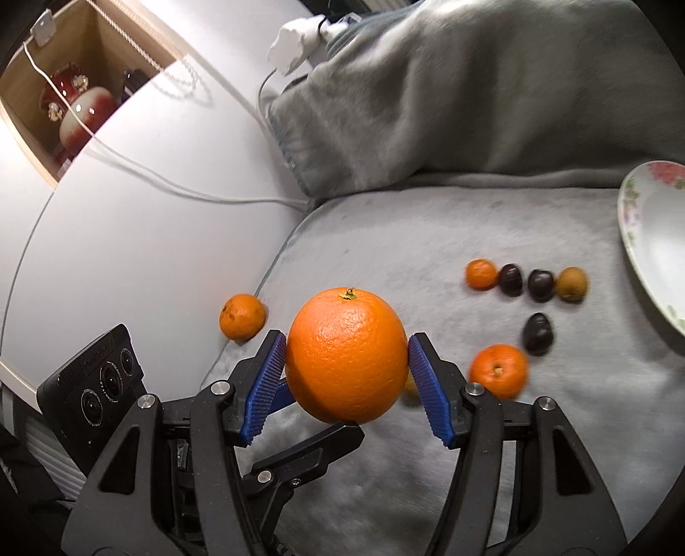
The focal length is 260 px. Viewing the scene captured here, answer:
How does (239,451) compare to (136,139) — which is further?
(136,139)

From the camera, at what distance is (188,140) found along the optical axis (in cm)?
32.2

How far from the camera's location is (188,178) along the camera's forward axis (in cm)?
33.6

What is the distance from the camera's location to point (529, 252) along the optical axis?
0.186 m

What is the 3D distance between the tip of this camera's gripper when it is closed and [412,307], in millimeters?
122

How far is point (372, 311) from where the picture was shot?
11.2cm

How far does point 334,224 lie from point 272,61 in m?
0.286

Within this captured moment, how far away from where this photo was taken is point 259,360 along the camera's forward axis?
91 millimetres

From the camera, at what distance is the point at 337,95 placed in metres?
0.266

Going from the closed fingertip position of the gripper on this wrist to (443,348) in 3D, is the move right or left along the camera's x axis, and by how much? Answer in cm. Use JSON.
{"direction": "right", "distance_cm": 7.8}

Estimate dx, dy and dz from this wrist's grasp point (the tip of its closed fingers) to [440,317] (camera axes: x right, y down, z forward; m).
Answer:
(0.080, 0.004, 0.082)

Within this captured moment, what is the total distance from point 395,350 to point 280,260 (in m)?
0.353

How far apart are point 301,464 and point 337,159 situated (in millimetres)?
374

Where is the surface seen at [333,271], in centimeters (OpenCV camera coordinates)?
(-1.4, 0.2, 33.3)

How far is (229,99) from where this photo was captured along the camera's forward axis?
35.0 cm

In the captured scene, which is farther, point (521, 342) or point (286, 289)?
point (286, 289)

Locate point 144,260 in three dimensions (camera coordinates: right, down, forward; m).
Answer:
(-0.294, -0.014, 0.305)

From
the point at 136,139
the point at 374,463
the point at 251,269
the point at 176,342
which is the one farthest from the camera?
the point at 251,269

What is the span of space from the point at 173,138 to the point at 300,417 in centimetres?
41.8

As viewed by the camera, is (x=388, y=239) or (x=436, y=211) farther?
(x=388, y=239)

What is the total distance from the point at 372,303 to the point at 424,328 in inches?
4.67

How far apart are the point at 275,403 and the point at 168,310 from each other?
0.296 metres

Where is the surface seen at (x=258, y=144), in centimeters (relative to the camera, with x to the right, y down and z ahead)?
(-14.9, -21.8, 40.4)

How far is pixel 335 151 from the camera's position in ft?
1.181

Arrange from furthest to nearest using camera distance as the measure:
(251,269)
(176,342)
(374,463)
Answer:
(251,269) → (176,342) → (374,463)

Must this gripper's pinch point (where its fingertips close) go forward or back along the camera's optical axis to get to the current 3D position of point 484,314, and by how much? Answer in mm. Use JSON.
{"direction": "forward", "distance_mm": 58}

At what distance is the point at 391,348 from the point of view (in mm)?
108
